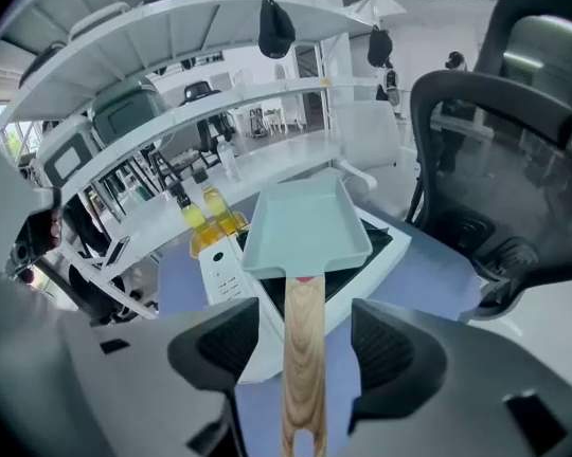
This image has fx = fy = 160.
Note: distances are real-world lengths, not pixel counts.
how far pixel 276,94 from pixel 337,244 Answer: Roughly 70.8 cm.
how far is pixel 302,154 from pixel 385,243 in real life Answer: Roughly 80.7 cm.
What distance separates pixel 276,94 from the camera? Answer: Roughly 57.3 cm.
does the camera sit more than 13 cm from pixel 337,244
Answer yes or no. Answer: Yes.
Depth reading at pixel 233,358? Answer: Roughly 6.7 cm.
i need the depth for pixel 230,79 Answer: Roughly 338.2 cm.
